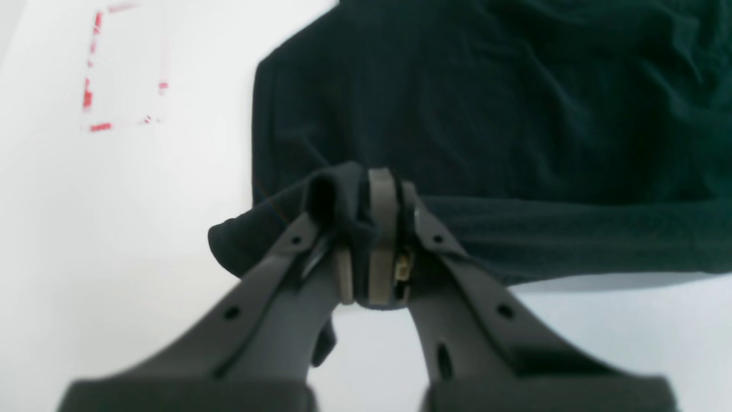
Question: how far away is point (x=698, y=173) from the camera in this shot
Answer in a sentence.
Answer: I'd estimate 198 millimeters.

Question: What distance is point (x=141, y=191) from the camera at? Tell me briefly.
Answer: About 287 millimeters.

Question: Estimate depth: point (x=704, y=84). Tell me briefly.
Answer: 218 millimeters or so.

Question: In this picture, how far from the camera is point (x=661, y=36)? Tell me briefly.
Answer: Estimated at 226 millimeters.

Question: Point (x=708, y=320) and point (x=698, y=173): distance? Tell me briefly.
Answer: Approximately 106 millimeters.

